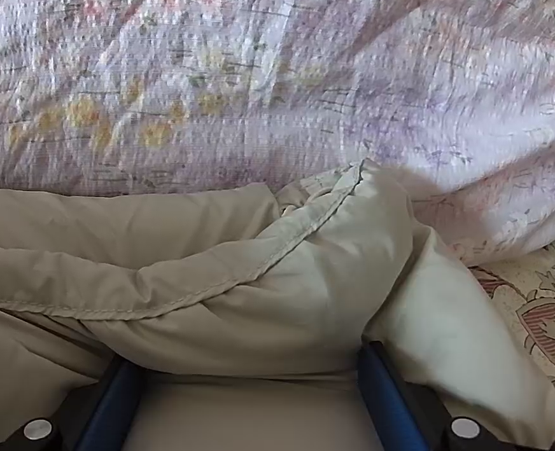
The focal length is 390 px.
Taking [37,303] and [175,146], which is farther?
[175,146]

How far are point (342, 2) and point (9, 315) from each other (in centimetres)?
14.0

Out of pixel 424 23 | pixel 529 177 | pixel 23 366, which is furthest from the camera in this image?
pixel 529 177

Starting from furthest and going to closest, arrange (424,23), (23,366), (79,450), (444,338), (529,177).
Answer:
(529,177) → (424,23) → (444,338) → (23,366) → (79,450)

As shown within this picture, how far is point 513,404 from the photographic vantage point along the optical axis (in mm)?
83

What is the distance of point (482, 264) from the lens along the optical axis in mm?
197

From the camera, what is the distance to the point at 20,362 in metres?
0.081

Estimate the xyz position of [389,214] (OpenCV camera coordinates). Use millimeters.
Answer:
(33, -3, 113)

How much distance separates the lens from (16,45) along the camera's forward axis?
0.103 m

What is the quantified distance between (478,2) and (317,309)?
13.5 cm

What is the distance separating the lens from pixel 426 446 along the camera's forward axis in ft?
0.223

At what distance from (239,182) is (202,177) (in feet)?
0.045

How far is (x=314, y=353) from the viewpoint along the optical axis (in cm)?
10.8

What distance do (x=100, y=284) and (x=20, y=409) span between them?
4.1 cm

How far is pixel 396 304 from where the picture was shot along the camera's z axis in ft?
0.375

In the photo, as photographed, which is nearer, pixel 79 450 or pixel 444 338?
pixel 79 450

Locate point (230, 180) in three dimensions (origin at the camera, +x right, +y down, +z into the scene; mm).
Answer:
(-17, -17, 142)

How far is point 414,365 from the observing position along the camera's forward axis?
0.105 metres

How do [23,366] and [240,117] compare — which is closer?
[23,366]

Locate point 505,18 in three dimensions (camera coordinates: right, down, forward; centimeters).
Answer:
(9.9, -9.1, 13.2)

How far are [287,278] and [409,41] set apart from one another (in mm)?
100

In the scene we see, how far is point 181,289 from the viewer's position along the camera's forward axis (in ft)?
0.325

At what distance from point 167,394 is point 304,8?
0.418ft
